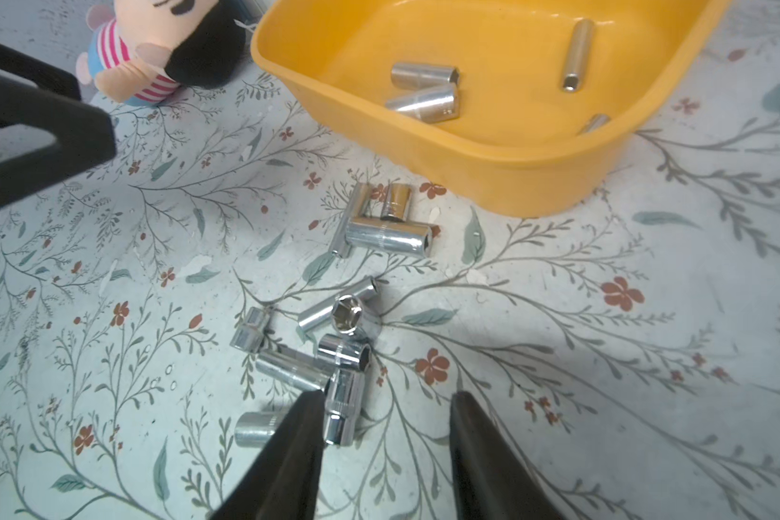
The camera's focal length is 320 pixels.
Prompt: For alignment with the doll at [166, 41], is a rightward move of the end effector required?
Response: no

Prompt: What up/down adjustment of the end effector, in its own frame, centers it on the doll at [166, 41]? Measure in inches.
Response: 4.0 inches up

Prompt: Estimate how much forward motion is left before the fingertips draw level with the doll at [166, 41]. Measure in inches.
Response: 10.2 inches

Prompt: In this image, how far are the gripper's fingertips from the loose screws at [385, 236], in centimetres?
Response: 9.6 centimetres

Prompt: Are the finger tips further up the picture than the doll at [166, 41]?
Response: no

